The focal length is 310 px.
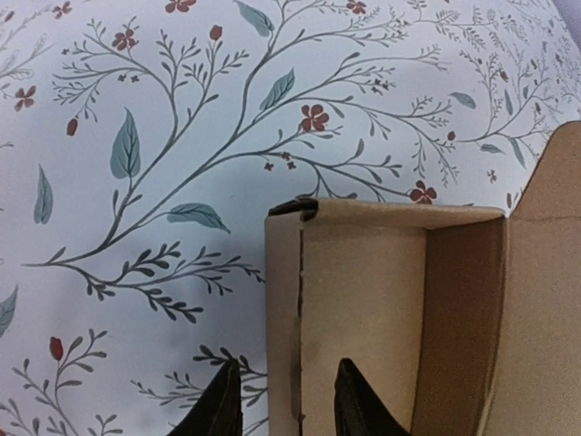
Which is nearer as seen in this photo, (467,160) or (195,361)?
(195,361)

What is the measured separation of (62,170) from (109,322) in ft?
0.230

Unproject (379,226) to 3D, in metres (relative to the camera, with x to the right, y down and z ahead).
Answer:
(0.045, 0.006, 0.147)

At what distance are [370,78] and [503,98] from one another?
13.1 cm

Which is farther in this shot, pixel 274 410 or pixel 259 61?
pixel 259 61

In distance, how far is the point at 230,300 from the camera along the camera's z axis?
0.420ft

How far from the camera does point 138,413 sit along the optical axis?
0.111 m

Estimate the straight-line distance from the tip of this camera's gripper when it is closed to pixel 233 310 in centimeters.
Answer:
4.4

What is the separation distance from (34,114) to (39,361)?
0.115m

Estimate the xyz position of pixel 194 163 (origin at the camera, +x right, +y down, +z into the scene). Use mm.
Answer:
(-40, -21, 128)

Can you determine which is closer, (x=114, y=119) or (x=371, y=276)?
(x=114, y=119)

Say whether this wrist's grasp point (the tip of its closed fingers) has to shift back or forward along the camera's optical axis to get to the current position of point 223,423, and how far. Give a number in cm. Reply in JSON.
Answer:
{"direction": "back", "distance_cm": 2.6}

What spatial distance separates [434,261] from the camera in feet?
0.490

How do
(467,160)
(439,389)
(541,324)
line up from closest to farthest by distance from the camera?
(541,324) < (439,389) < (467,160)

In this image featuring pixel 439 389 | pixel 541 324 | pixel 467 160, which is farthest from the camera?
pixel 467 160

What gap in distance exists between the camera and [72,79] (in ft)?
0.373

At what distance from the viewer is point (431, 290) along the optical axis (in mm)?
150

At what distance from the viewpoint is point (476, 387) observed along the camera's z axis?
0.111m

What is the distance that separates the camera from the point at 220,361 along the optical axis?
12.5cm

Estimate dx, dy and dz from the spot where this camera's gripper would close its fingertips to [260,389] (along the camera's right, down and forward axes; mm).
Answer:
(-13, 29, 36)

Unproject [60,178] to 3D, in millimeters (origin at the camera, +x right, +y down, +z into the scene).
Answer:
(-100, -15, 111)

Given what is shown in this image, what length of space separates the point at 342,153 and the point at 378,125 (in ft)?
0.092

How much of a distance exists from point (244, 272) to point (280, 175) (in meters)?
0.045

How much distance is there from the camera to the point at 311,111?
0.476 ft

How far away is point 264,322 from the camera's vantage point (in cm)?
13.1

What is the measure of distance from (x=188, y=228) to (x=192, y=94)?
0.061m

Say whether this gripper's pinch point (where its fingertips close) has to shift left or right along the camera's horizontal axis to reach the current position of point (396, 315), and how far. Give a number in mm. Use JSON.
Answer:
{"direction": "right", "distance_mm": 56}
